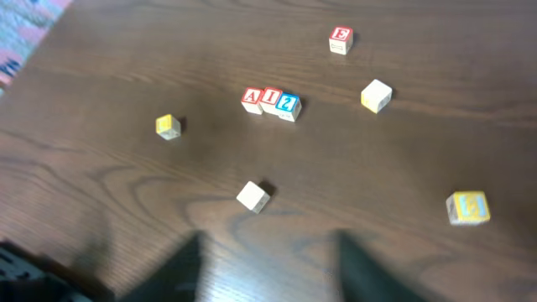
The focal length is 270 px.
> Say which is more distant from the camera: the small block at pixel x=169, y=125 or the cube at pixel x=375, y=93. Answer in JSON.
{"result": "small block"}
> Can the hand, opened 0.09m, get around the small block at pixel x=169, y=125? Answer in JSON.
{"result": true}
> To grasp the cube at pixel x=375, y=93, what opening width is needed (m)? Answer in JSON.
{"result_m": 0.04}
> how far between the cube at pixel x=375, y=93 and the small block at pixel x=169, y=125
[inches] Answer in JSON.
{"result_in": 13}
